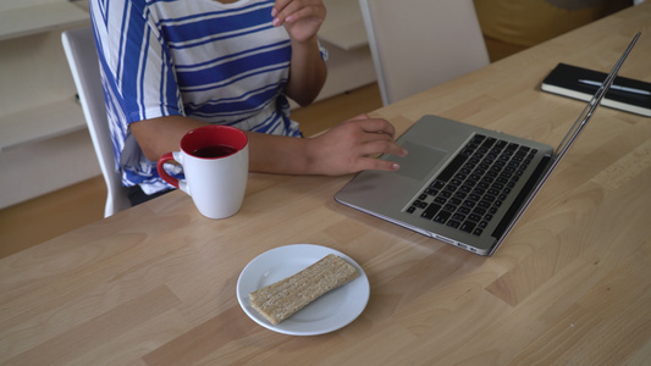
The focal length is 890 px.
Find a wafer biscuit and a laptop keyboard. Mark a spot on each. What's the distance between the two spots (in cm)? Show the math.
Wafer biscuit: pixel (302, 288), depth ≈ 97.3 cm
Laptop keyboard: pixel (474, 184), depth ≈ 114.5 cm
Gap in the image plane ≈ 24.4 cm
Depth gap = 114.5 - 97.3 = 17.2 cm
Straight-line distance = √(gap in the image plane² + depth gap²) = √(24.4² + 17.2²) = 29.9 cm
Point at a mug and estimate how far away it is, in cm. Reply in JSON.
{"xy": [211, 168], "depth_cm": 103.8}
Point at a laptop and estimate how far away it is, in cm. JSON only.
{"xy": [464, 177], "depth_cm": 116.0}
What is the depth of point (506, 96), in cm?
142.1
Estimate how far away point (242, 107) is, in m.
1.380
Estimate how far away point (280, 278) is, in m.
0.998
